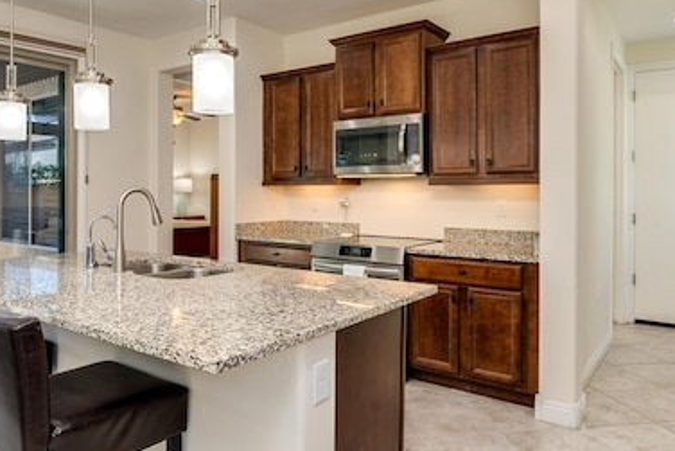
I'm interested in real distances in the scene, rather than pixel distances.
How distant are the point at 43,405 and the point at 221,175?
10.7 feet

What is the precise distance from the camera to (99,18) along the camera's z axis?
435 cm

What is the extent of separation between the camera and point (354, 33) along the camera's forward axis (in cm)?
452

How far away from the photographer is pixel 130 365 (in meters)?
1.93

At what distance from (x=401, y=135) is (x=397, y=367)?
2.02 metres

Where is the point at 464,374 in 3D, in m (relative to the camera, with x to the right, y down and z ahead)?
(0.79, 0.93, 3.49)

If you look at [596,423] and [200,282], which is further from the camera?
[596,423]

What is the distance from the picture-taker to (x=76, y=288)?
80.8 inches

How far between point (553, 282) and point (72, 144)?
395 cm

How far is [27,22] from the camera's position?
4060mm

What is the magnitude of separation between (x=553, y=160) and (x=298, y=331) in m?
2.16

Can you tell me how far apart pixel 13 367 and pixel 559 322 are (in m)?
2.69

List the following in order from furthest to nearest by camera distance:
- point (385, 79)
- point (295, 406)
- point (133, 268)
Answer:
1. point (385, 79)
2. point (133, 268)
3. point (295, 406)

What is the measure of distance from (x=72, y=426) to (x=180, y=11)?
3.63m

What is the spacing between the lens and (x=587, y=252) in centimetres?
352

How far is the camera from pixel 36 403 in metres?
1.36

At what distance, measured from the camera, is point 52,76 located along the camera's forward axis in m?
4.52

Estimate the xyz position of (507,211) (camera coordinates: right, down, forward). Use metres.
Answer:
(1.21, -0.11, 3.88)

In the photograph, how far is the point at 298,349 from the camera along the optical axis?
5.02 ft

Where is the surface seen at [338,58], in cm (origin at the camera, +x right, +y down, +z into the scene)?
(0, -132, 413)

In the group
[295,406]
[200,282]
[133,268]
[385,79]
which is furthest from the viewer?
[385,79]

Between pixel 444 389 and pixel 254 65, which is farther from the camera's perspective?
pixel 254 65

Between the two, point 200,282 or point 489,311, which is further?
point 489,311
